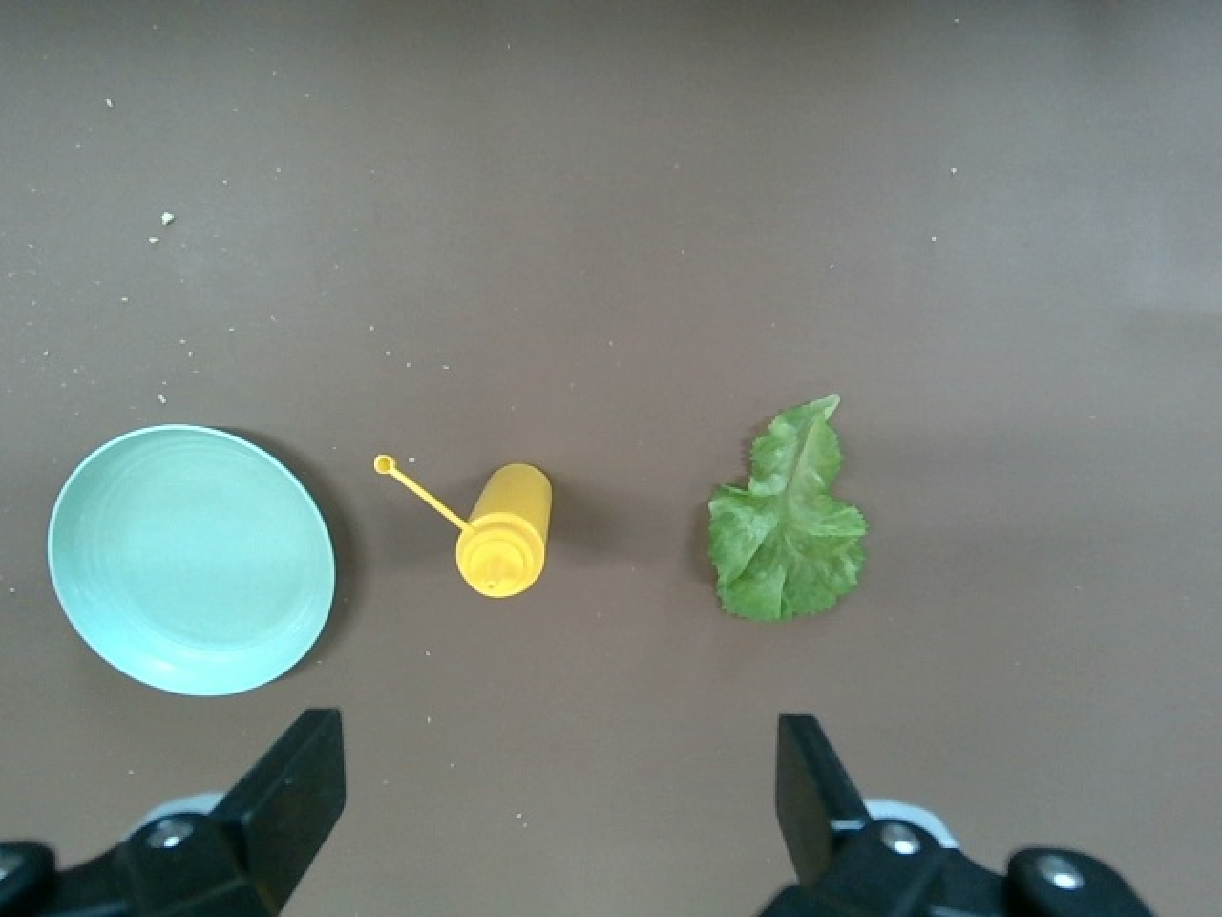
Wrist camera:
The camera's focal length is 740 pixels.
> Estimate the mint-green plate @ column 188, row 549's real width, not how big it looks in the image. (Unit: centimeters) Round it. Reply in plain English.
For the mint-green plate @ column 188, row 549, the width is 20 centimeters.
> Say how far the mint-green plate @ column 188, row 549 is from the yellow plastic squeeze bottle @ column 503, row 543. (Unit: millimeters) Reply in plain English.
The segment joining the mint-green plate @ column 188, row 549 and the yellow plastic squeeze bottle @ column 503, row 543 has a length of 294 millimeters.
